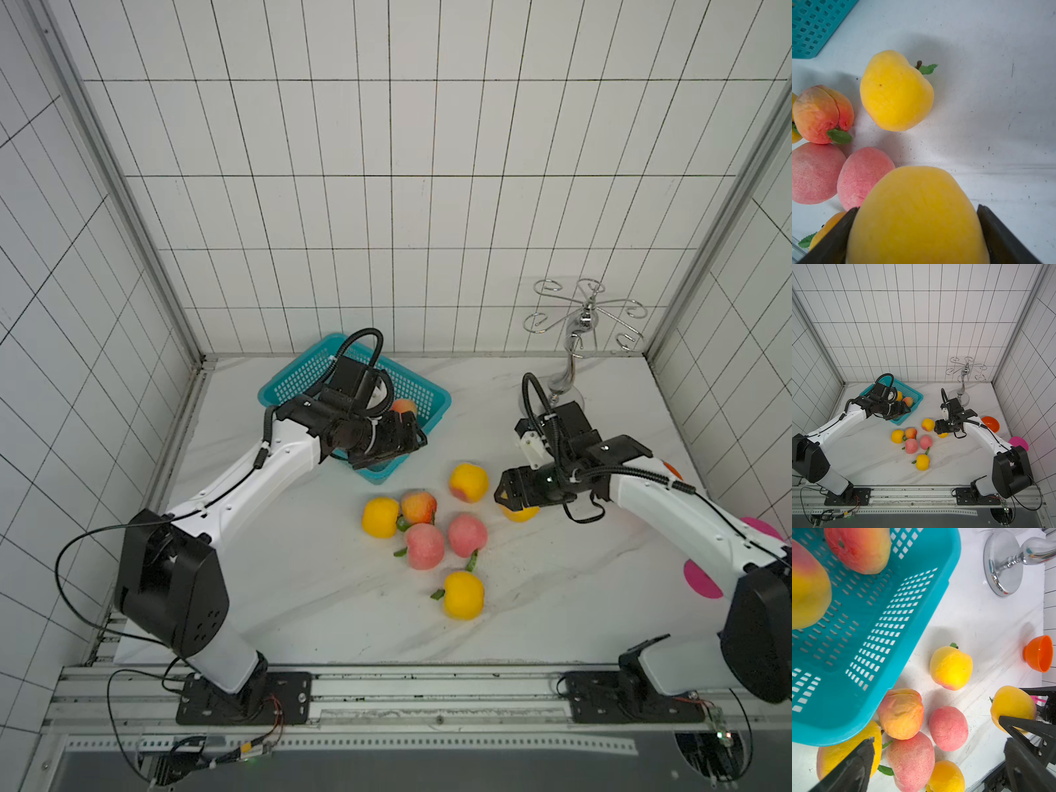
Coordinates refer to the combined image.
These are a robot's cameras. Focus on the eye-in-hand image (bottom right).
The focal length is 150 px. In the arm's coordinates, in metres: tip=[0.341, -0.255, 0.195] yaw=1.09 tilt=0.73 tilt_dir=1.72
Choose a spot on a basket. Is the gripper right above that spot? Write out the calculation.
Basket: at (809, 726)
Spot straight below the gripper: (872, 688)
Gap right in the image ≈ -0.069 m
Gap up in the image ≈ 0.000 m
Image right, in the arm's axes = (cos(yaw), sin(yaw)) = (cos(1.09), sin(1.09)) = (0.462, 0.887)
Image up, in the arm's axes = (-sin(yaw), cos(yaw)) = (-0.887, 0.462)
Move = gap right × image right + gap up × image up = -0.069 × (0.462, 0.887) + 0.000 × (-0.887, 0.462) = (-0.032, -0.061) m
Target = tip + move = (0.341, -0.255) + (-0.032, -0.061) = (0.309, -0.316) m
Length of the move = √((-0.032)² + (-0.061)²) = 0.069 m
Lined up (within 0.02 m)? 0.069 ≥ 0.02, so no
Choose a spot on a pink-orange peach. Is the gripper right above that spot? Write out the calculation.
Pink-orange peach: at (858, 548)
Spot straight below the gripper: (872, 688)
Gap right in the image ≈ -0.023 m
Gap up in the image ≈ 0.159 m
Image right, in the arm's axes = (cos(yaw), sin(yaw)) = (cos(1.09), sin(1.09)) = (0.462, 0.887)
Image up, in the arm's axes = (-sin(yaw), cos(yaw)) = (-0.887, 0.462)
Move = gap right × image right + gap up × image up = -0.023 × (0.462, 0.887) + 0.159 × (-0.887, 0.462) = (-0.152, 0.053) m
Target = tip + move = (0.341, -0.255) + (-0.152, 0.053) = (0.189, -0.202) m
Length of the move = √((-0.152)² + 0.053²) = 0.161 m
Lined up (within 0.02 m)? 0.161 ≥ 0.02, so no
